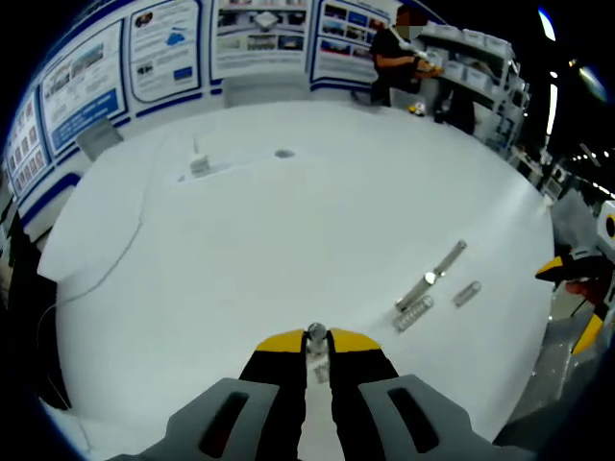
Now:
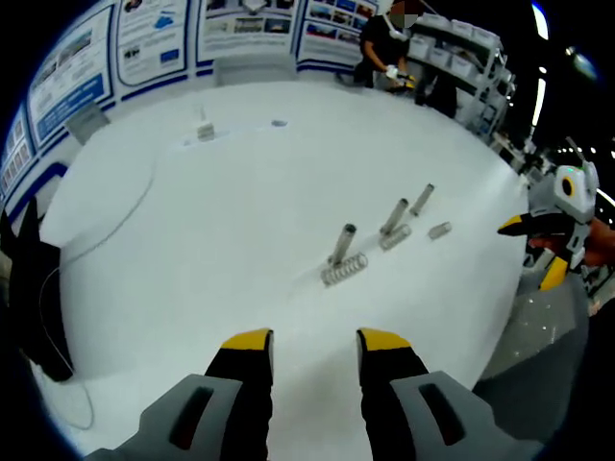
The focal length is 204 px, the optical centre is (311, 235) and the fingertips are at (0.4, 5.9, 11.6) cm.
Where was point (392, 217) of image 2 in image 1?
[412, 293]
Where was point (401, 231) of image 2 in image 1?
[421, 304]
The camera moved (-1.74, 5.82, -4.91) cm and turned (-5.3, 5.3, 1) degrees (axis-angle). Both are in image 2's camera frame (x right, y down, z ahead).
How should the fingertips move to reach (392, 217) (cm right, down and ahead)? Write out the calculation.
Same point in image 1: (412, 293)
Lens distortion: too large to triangulate
Depth ~ 23.1 cm
Right of the camera ~ 9.7 cm
Down from the camera ~ -2.1 cm
From the fingertips = (right, down, depth) - fingertips = (9.7, -2.1, 23.1) - (0.4, 5.9, 11.6) = (9.3, -8.0, 11.5) cm
Between the fingers? no
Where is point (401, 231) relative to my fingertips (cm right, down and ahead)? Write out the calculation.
Same point in image 1: (421, 304)
Lens distortion: too large to triangulate
Depth ~ 25.4 cm
Right of the camera ~ 12.0 cm
Down from the camera ~ -0.5 cm
From the fingertips = (right, down, depth) - fingertips = (12.0, -0.5, 25.4) - (0.4, 5.9, 11.6) = (11.6, -6.4, 13.8) cm
Between the fingers? no
